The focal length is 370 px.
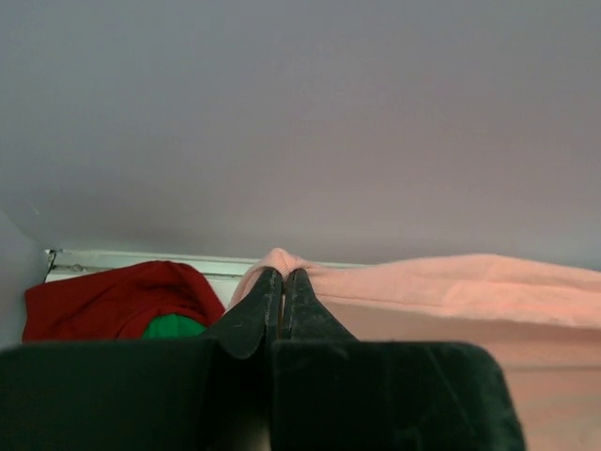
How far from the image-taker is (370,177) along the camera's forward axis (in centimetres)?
42.4

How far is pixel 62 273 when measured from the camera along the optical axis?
553 millimetres

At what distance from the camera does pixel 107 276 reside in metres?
0.536

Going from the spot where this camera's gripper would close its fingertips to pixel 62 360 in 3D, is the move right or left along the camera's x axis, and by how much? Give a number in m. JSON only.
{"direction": "left", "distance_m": 0.016}

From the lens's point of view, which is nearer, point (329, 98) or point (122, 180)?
point (329, 98)

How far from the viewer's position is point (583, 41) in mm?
279

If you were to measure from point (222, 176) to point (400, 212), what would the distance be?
236 mm

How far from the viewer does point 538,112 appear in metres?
0.339

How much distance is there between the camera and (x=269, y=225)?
0.517 meters

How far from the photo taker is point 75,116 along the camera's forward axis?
1.130 feet

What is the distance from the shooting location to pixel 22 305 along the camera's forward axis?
51.7 cm

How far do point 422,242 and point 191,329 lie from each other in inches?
13.96

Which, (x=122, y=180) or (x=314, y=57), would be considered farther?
(x=122, y=180)

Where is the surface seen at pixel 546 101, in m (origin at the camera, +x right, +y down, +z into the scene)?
(0.220, -0.116, 0.329)

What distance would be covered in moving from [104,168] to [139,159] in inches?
1.85

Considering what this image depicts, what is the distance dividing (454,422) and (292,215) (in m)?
0.468

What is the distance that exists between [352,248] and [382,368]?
1.811 feet

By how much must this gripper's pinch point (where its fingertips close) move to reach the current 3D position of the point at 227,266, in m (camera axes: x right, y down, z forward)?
(-0.116, 0.041, 0.445)

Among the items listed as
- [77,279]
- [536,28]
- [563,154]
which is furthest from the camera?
[77,279]

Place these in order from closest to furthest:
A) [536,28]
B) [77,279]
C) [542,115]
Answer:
[536,28] → [542,115] → [77,279]

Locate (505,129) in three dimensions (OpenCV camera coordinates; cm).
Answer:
(19.9, -10.0, 35.9)

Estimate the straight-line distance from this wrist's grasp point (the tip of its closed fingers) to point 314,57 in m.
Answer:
0.212

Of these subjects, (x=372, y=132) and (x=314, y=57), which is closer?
(x=314, y=57)

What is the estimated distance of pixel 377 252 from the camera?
23.27 inches

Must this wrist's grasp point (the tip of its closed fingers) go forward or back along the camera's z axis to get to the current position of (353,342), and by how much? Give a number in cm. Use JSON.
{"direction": "back", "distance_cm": 11.5}

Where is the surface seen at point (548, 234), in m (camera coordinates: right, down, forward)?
(0.367, 0.005, 0.544)

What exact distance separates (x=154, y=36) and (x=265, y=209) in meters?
0.245
